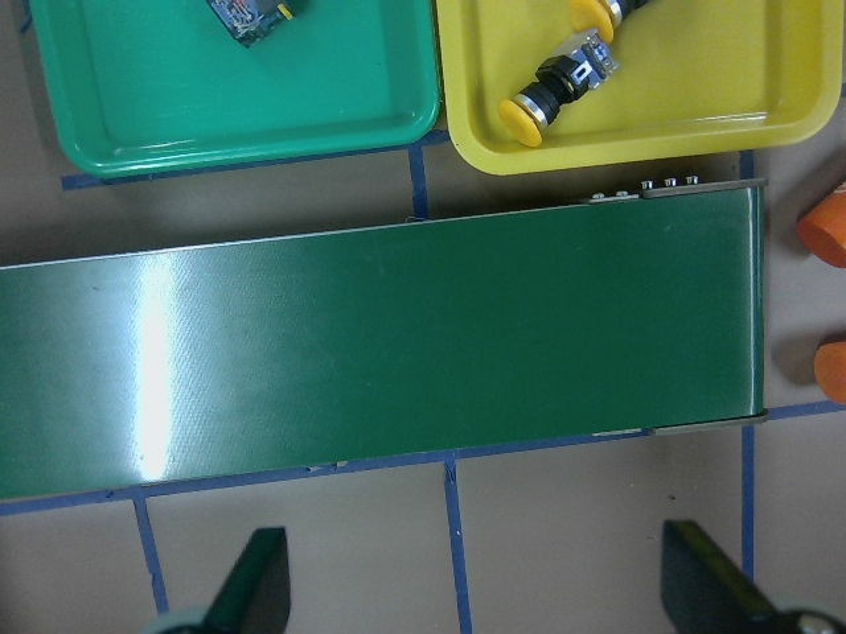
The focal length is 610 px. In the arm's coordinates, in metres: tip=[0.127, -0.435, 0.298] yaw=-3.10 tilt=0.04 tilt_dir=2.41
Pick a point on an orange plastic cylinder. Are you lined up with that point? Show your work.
Orange plastic cylinder: pixel (821, 230)
Going straight down, the gripper lands at: (435, 357)
Offset right in the image ≈ 0.268 m
Offset up in the image ≈ 0.075 m
Image right, in the arm's axes = (cos(yaw), sin(yaw)) = (cos(-3.10), sin(-3.10)) = (-0.999, -0.042)
Image up, in the arm's axes = (-sin(yaw), cos(yaw)) = (0.042, -0.999)
Move = offset right × image right + offset up × image up = 0.268 × (-0.999, -0.042) + 0.075 × (0.042, -0.999) = (-0.265, -0.086) m
Target = tip + move = (0.127, -0.435) + (-0.265, -0.086) = (-0.138, -0.521) m
Distance to move = √((-0.265)² + (-0.086)²) = 0.279 m
Lined up (within 0.02 m)? 0.279 ≥ 0.02, so no
